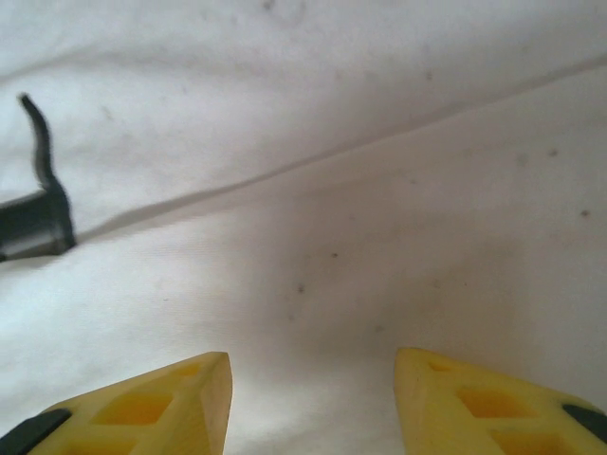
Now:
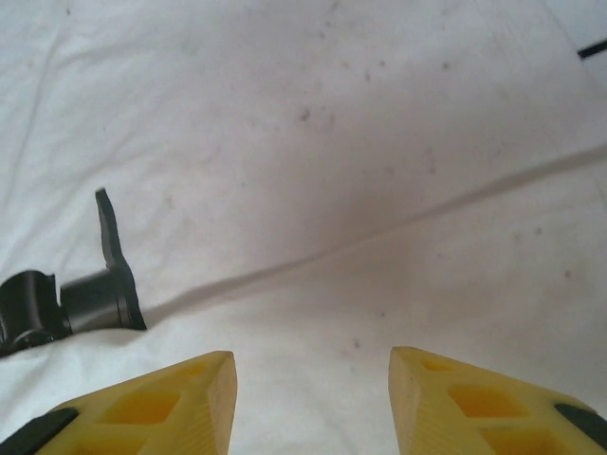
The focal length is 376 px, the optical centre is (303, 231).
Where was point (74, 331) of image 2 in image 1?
[8, 258]
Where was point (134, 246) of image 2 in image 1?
[69, 165]
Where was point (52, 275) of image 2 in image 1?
out of view
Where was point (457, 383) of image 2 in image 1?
on the gripper
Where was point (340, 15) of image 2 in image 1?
out of view
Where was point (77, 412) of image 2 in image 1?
on the gripper
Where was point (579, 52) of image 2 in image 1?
out of view
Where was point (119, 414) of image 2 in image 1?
on the gripper
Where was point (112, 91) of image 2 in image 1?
out of view
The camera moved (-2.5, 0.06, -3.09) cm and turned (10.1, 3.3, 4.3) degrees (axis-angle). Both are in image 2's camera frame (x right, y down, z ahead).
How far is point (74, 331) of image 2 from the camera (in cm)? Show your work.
In image 1: (8, 258)
Lens distortion: small
Corrected for the turn = (8, 258) rotated by (-10.1, -3.3, -4.3) degrees = (-34, 354)
Parallax in x = -34 − 74 = -108 px
Pixels from centre = -34 − 303 = -337 px
Depth = (focal length × move right − pixels from centre × move ahead) ÷ parallax = (376 × (-2.5) − (-337) × (-3.09)) ÷ (-108) = (-940 − 1041.33) ÷ (-108) = -1981.33 ÷ (-108) = 18.3 cm
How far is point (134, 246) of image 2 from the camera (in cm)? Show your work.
In image 1: (69, 165)
Lens distortion: small
Corrected for the turn = (69, 165) rotated by (-10.1, -3.3, -4.3) degrees = (39, 250)
Parallax in x = 39 − 134 = -95 px
Pixels from centre = 39 − 303 = -264 px
Depth = (focal length × move right − pixels from centre × move ahead) ÷ parallax = (376 × (-2.5) − (-264) × (-3.09)) ÷ (-95) = (-940 − 815.76) ÷ (-95) = -1755.76 ÷ (-95) = 18.5 cm
